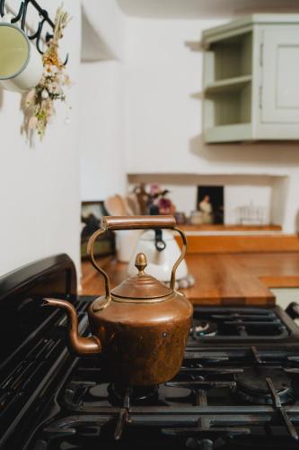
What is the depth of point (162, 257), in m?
1.260
